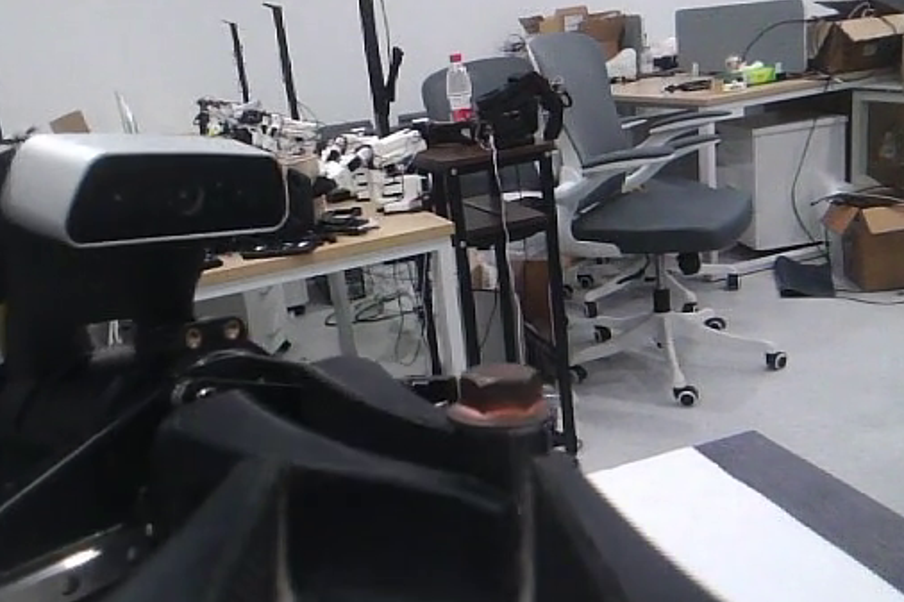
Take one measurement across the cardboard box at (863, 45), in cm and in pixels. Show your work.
Physical size ≈ 19.2 cm
Edge pixels: (861, 19), (865, 70)
Size in pixels = sqrt((865 - 861)^2 + (70 - 19)^2) = 51 px
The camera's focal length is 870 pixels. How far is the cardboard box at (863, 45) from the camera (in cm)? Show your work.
Distance = focal length * physical size / size in pixels = 870 * 19.2 / 51 = 327.5 cm
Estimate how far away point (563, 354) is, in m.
2.401
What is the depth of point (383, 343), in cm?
327.9
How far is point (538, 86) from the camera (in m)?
2.119
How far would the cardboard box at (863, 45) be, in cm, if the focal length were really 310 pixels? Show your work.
Distance = focal length * physical size / size in pixels = 310 * 19.2 / 51 = 116.7 cm
